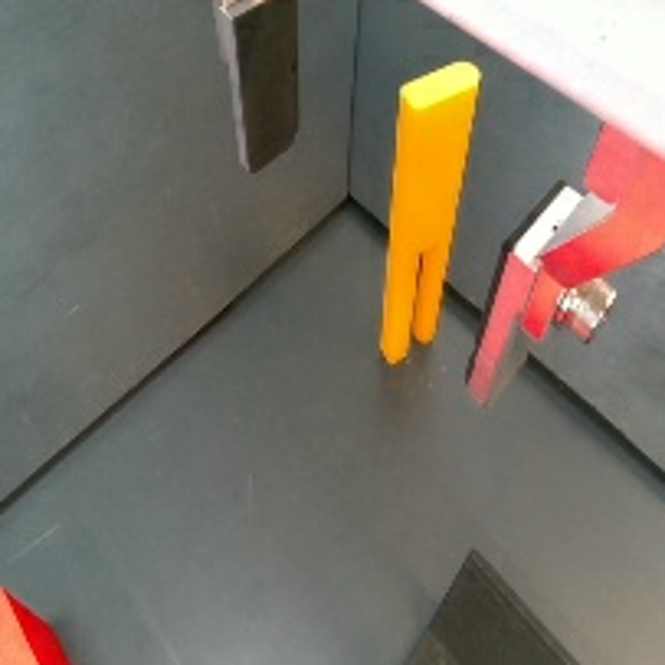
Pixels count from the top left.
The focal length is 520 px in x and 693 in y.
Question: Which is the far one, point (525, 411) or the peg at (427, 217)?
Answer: point (525, 411)

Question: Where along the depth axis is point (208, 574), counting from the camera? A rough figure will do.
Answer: 11 inches

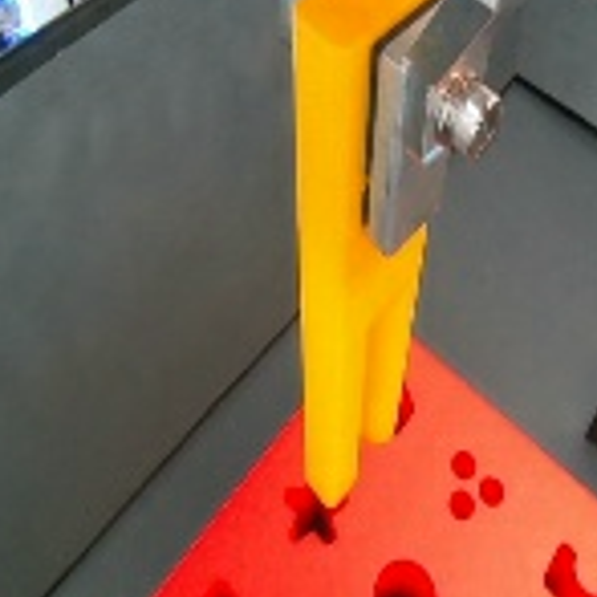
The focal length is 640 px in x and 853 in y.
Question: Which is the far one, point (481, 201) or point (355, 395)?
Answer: point (481, 201)

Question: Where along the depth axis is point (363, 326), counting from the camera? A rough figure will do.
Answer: 7 inches

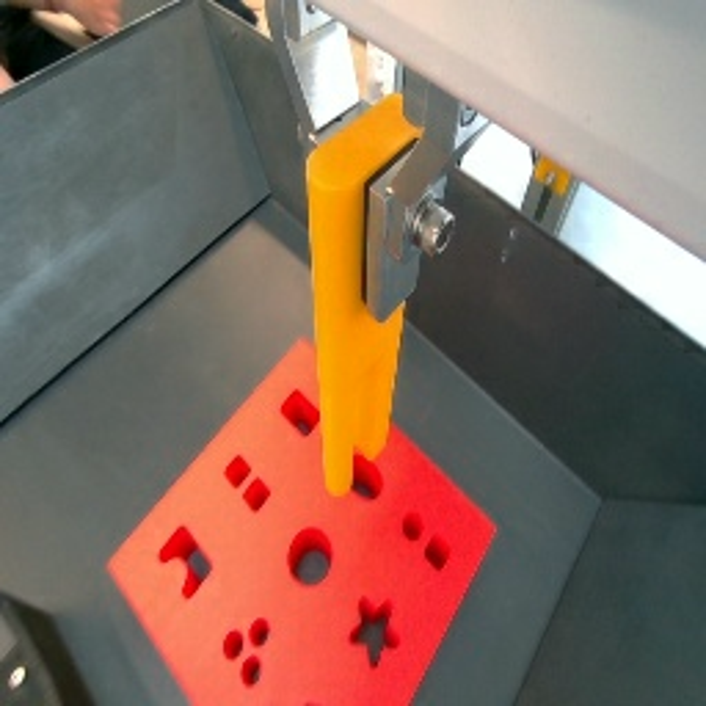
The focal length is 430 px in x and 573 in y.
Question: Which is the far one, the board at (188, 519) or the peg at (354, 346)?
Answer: the board

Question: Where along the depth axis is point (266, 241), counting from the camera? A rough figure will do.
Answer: 23 inches

